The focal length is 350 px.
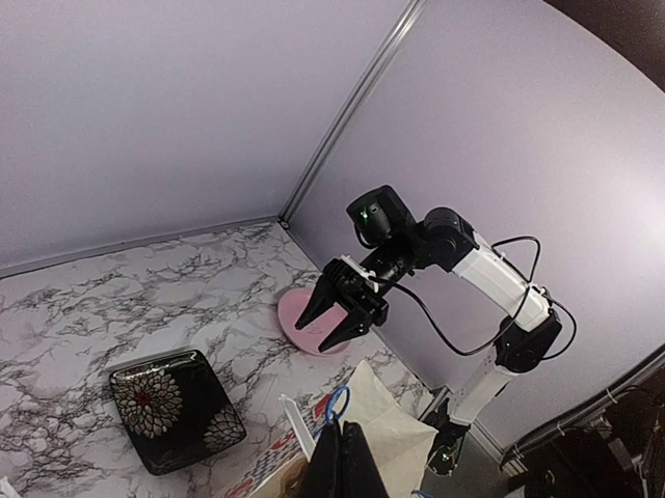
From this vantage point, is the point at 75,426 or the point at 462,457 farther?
the point at 462,457

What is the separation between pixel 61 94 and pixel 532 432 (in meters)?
1.271

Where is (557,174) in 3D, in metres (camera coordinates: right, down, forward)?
(0.482, -0.179, 0.658)

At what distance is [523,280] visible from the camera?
1.549 ft

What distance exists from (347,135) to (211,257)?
50.8 centimetres

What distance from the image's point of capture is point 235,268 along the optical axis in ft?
2.778

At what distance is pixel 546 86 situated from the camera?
62.6 cm

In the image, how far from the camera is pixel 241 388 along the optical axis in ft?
2.052

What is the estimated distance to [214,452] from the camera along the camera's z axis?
483mm

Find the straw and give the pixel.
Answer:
[297, 427]

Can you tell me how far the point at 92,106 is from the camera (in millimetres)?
445

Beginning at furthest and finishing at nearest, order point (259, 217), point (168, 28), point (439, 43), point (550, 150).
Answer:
point (259, 217)
point (439, 43)
point (550, 150)
point (168, 28)

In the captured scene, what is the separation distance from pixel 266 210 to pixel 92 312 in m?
0.614

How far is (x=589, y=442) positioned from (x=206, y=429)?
89.9 centimetres

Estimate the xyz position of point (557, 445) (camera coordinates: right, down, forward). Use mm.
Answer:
(577, 502, 711)

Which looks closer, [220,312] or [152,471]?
[152,471]

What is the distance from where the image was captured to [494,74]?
2.264 ft

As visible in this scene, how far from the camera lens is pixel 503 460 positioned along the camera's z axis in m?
0.803
